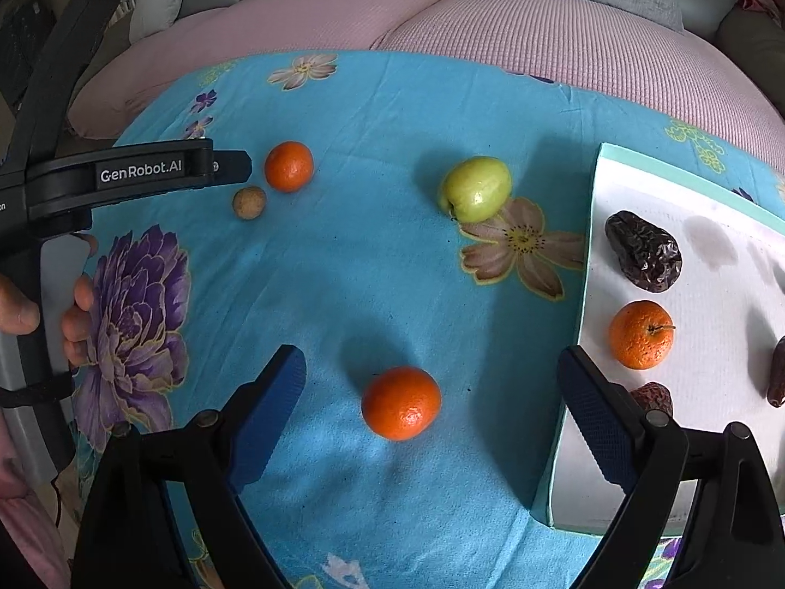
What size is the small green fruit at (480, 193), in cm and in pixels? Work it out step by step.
Real span ≈ 3.7 cm
Opposite edges: (452, 169), (499, 209)
Apparent span = √((499 - 452)² + (209 - 169)²) = 62 px
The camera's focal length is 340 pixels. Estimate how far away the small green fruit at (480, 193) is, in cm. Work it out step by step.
Distance from the camera = focal length · real span / apparent span = 340 · 3.7 / 62 = 20.3 cm
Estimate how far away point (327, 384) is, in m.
0.16
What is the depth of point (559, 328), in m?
0.17
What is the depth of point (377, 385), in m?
0.14
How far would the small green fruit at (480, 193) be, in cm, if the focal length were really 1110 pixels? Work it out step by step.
Distance from the camera = focal length · real span / apparent span = 1110 · 3.7 / 62 = 66.2 cm
